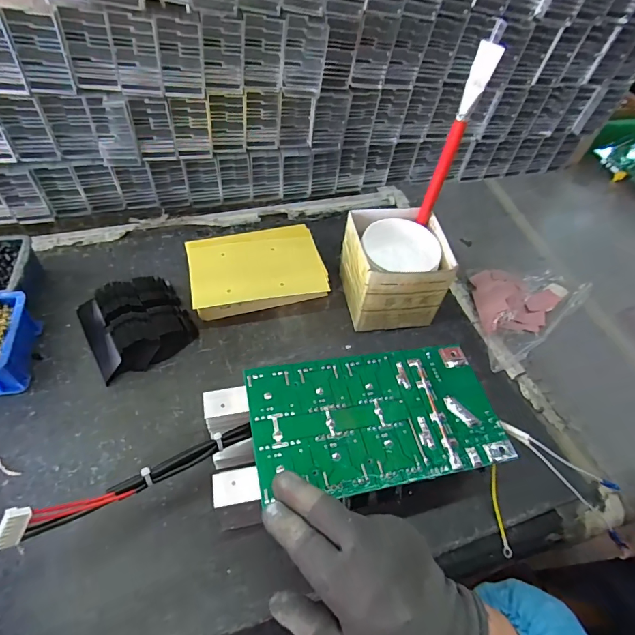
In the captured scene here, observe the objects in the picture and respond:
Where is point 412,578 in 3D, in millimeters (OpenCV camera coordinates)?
(64, 173, 270)

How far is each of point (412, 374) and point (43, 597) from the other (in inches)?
14.42

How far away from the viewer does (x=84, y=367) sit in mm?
466

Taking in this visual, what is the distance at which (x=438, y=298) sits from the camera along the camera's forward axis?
499mm

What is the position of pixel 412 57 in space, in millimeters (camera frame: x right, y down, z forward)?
(137, -372, 579)

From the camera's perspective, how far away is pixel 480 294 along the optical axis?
583 mm

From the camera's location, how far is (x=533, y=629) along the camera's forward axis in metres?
0.289

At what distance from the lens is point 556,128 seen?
0.808 m

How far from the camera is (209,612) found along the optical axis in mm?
340

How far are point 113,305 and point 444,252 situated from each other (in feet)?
1.301

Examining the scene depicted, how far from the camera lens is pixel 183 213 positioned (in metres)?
0.654

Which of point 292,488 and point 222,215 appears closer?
point 292,488

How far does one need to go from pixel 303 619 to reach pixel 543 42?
0.819 m

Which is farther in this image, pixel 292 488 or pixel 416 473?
pixel 416 473

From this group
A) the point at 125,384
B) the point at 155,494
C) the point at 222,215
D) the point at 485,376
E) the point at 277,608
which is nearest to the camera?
the point at 277,608

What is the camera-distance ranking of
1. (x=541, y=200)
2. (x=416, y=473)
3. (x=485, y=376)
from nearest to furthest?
(x=416, y=473) → (x=485, y=376) → (x=541, y=200)

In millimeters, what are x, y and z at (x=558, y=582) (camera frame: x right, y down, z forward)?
(457, 502, 763)

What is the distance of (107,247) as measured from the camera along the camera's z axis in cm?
59.1

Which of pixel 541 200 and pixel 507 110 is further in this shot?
pixel 541 200

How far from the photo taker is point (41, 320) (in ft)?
1.651

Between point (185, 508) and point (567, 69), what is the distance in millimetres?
863

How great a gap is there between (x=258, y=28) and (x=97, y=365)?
0.442 meters

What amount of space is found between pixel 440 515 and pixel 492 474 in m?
0.067
